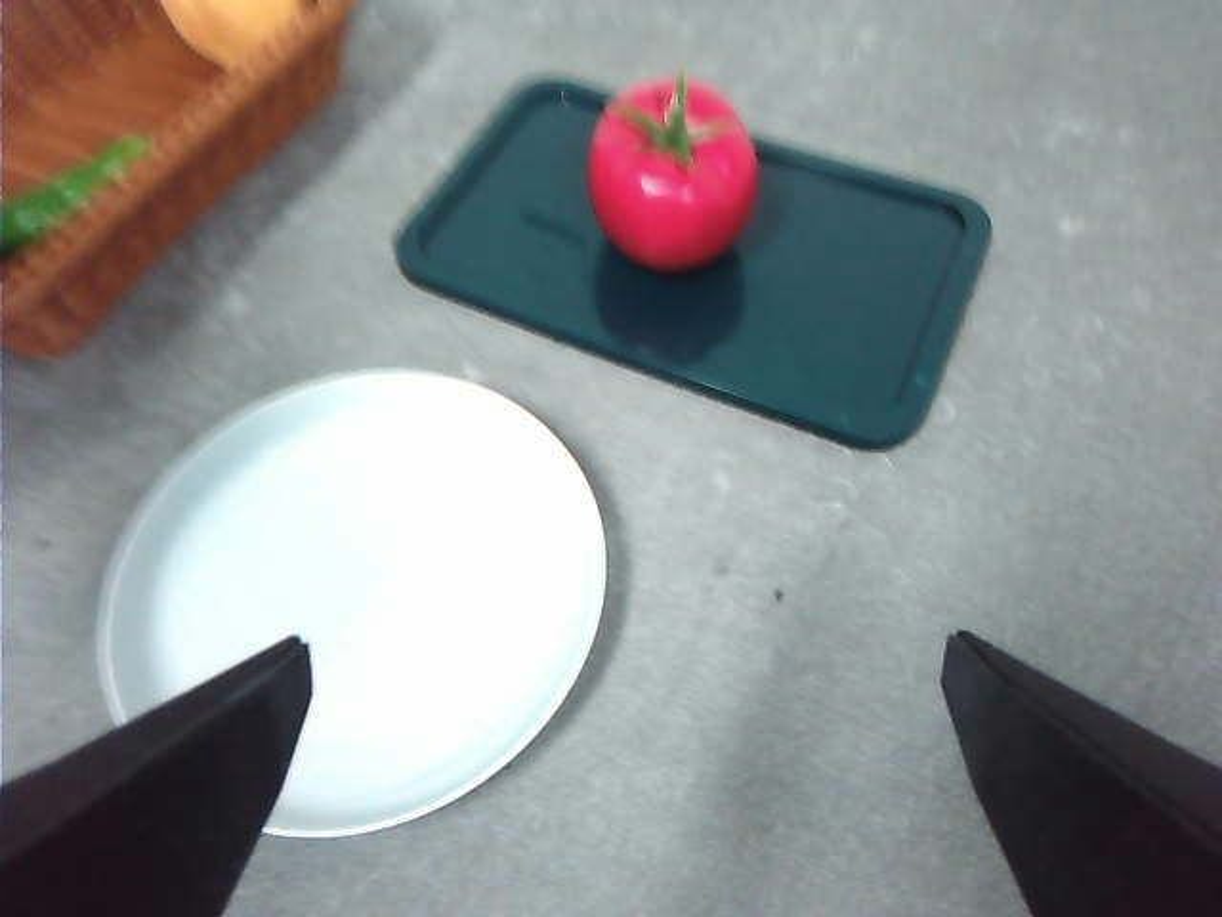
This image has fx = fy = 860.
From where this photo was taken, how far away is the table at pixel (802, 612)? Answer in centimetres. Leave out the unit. 33.4
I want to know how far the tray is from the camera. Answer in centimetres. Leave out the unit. 41.4
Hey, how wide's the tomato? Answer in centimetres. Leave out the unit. 7.6
